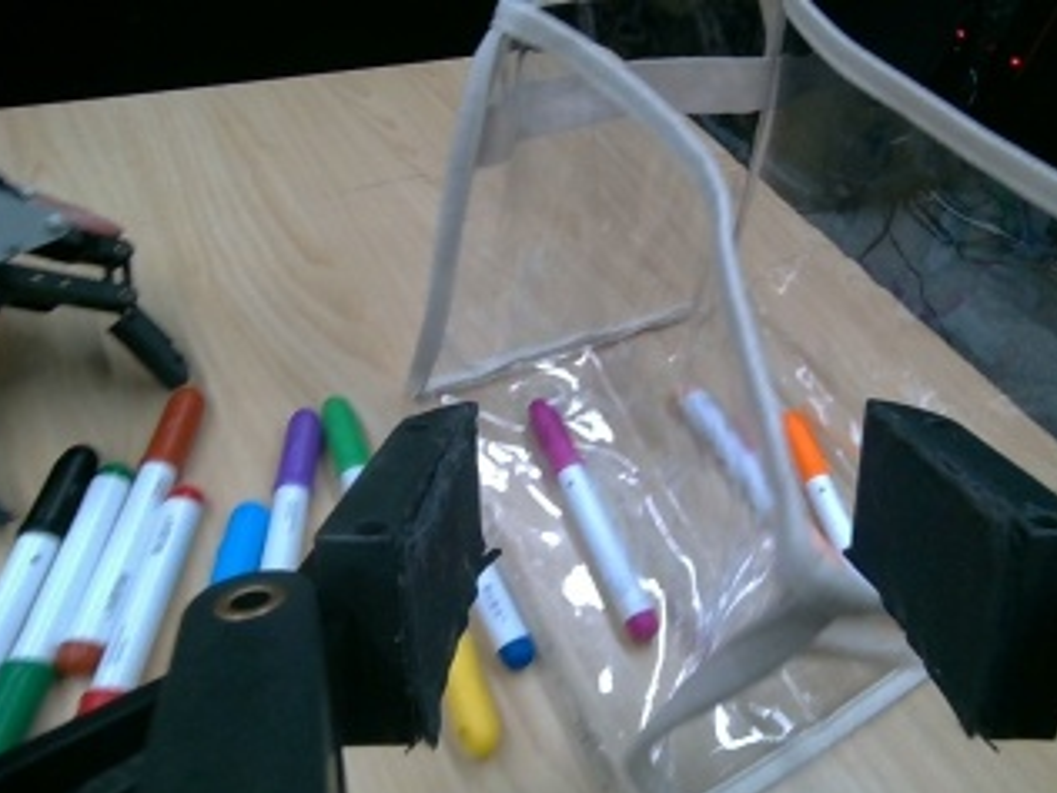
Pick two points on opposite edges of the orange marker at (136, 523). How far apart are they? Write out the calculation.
Actual size ≈ 13.2 cm
Edges: (71, 674), (195, 389)
Apparent size = sqrt((195 - 71)^2 + (674 - 389)^2) = 311 px
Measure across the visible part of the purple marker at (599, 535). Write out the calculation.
Actual size ≈ 13.3 cm
Edges: (536, 399), (648, 639)
Apparent size = sqrt((648 - 536)^2 + (639 - 399)^2) = 265 px
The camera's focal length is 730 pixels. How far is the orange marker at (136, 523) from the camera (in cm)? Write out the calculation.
Distance = focal length * actual size / apparent size = 730 * 13.2 / 311 = 31.0 cm
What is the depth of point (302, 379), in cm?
38.0
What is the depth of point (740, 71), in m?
0.337
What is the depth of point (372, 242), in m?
0.457
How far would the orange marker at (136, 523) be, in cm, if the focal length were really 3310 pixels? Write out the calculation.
Distance = focal length * actual size / apparent size = 3310 * 13.2 / 311 = 140.5 cm
